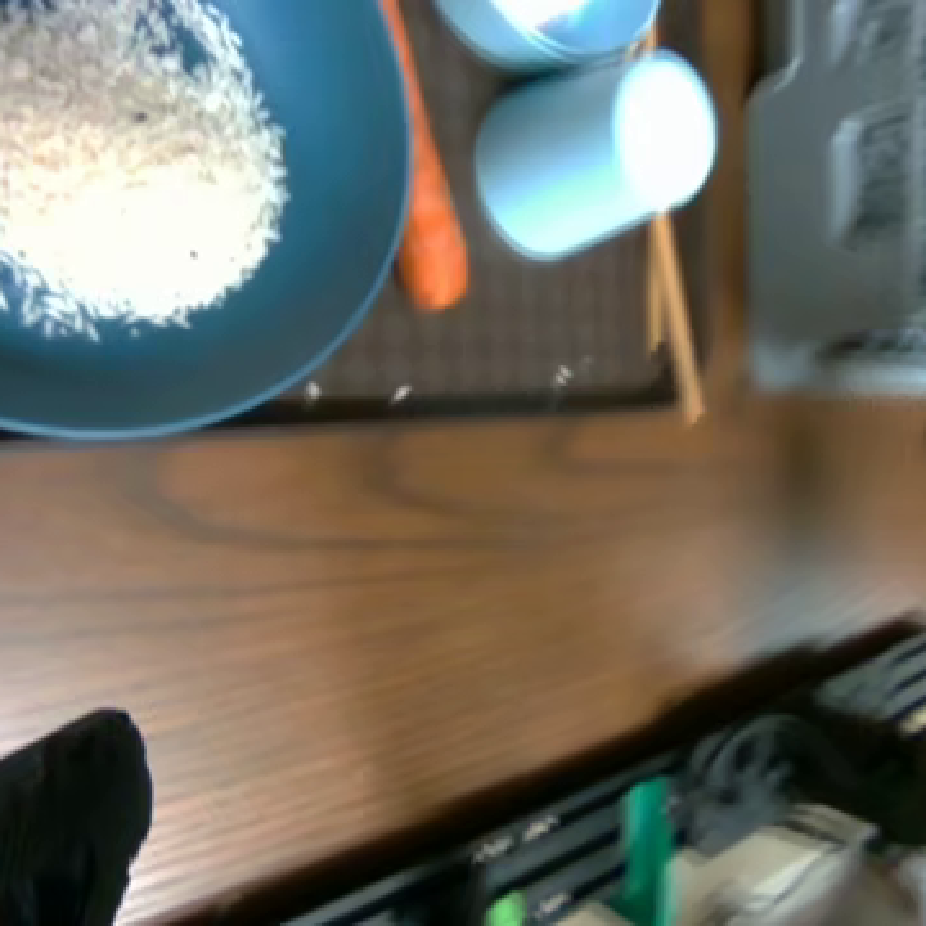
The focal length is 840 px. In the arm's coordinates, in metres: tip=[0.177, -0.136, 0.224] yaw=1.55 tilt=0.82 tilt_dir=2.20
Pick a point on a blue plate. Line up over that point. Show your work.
Blue plate: pixel (129, 387)
Going straight down, the gripper lands at: (67, 565)
Error right in the image ≈ 0.013 m
Error up in the image ≈ 0.058 m
Image right, in the arm's axes = (cos(yaw), sin(yaw)) = (cos(1.55), sin(1.55)) = (0.021, 1.000)
Image up, in the arm's axes = (-sin(yaw), cos(yaw)) = (-1.000, 0.021)
Move = error right × image right + error up × image up = 0.013 × (0.021, 1.000) + 0.058 × (-1.000, 0.021) = (-0.058, 0.014) m
Target = tip + move = (0.177, -0.136) + (-0.058, 0.014) = (0.119, -0.122) m
Distance to move = √((-0.058)² + 0.014²) = 0.060 m
Lined up before the move (within 0.02 m)? 0.060 ≥ 0.02, so no
